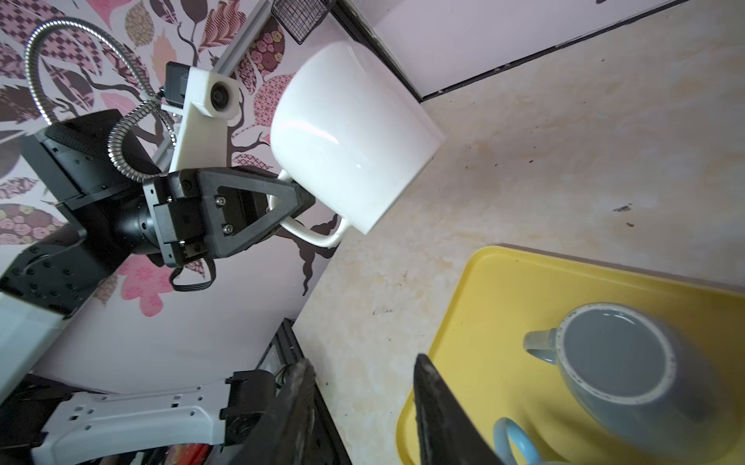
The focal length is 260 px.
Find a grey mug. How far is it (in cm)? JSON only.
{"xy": [642, 381], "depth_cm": 13.8}
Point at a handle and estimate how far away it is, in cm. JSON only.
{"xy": [539, 341], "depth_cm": 20.5}
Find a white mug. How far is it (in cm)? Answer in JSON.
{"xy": [355, 138], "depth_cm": 14.6}
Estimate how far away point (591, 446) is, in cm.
20.7
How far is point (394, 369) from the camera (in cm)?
38.5
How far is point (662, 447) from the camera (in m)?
0.15
